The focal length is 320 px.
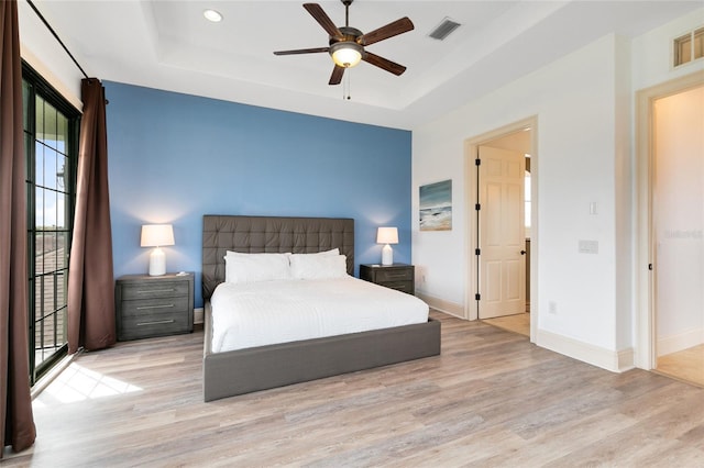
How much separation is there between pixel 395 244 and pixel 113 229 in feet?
13.2

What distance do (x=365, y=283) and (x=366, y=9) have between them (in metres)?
2.86

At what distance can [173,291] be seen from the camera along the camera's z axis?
147 inches

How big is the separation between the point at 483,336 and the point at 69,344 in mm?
4329

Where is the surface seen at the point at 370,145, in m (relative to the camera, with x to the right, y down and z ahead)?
(0.30, -1.47, 5.34)

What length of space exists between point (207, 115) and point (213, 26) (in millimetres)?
1296

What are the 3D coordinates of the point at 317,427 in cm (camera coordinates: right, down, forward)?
(-22, 122, 201)

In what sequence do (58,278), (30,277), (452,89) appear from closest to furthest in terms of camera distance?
(30,277) < (58,278) < (452,89)

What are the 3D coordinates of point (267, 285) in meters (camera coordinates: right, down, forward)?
(-0.98, 0.60, 3.74)

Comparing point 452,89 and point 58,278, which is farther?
point 452,89

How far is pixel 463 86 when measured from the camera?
154 inches

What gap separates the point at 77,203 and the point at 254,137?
2201mm

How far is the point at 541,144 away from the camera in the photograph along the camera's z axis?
3.52 meters

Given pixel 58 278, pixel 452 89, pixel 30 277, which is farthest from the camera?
pixel 452 89

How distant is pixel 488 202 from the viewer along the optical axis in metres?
4.63

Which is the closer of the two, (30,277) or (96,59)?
(30,277)

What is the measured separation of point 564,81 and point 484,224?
196cm

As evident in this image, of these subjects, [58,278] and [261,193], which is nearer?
[58,278]

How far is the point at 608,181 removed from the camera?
2.90m

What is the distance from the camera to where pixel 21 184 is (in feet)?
5.92

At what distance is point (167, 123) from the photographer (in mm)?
4094

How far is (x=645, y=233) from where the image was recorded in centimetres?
288

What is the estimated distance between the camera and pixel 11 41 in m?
1.75
